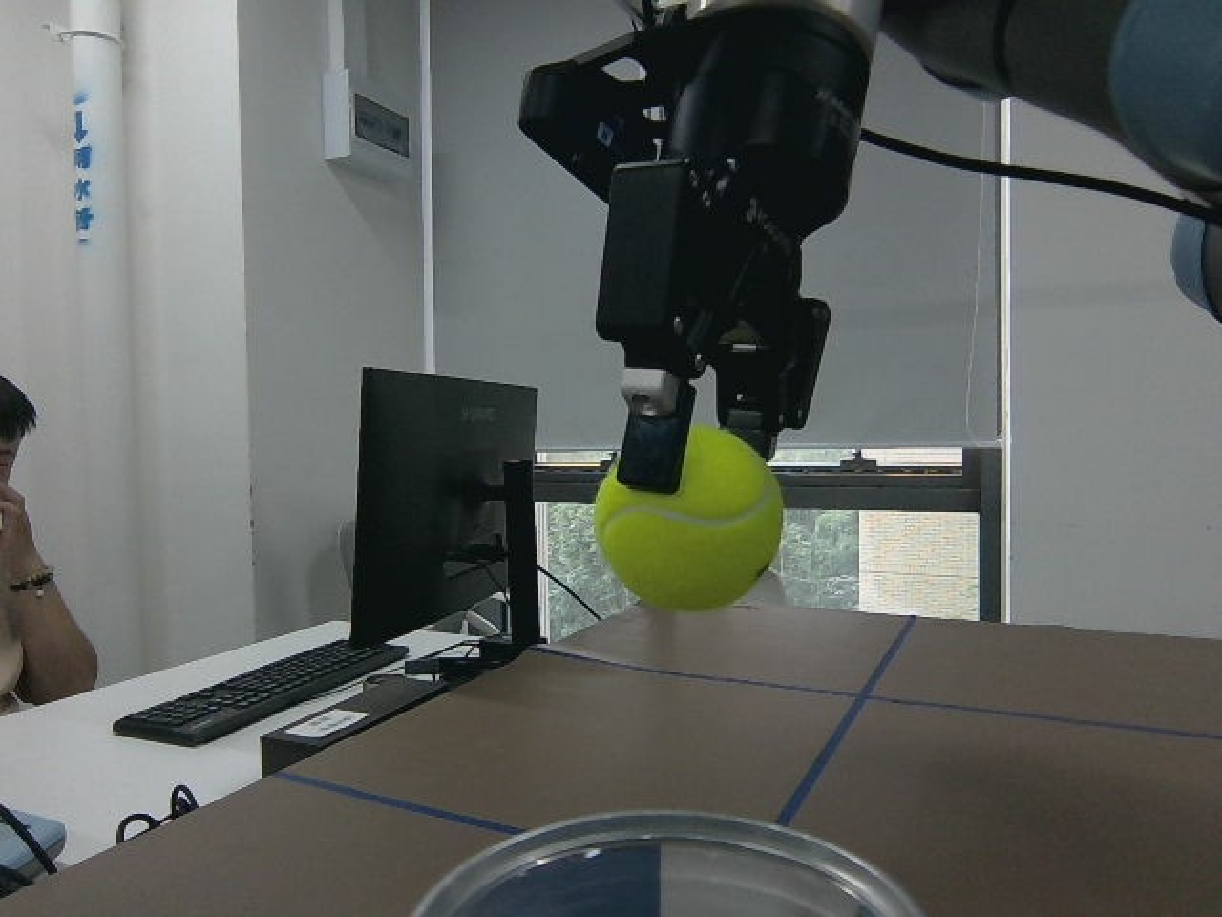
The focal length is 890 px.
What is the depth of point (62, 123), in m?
2.290
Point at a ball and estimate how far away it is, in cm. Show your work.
Location: (688, 516)
Edges: (609, 567), (777, 481)
Span in pixels = √((777 − 609)² + (567 − 481)²) = 189 px
True span ≈ 6.8 cm
Depth = focal length × true span ÷ span in pixels = 890 × 6.8 ÷ 189 = 32.0 cm
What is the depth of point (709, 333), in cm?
29.6
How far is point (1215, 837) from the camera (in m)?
0.590
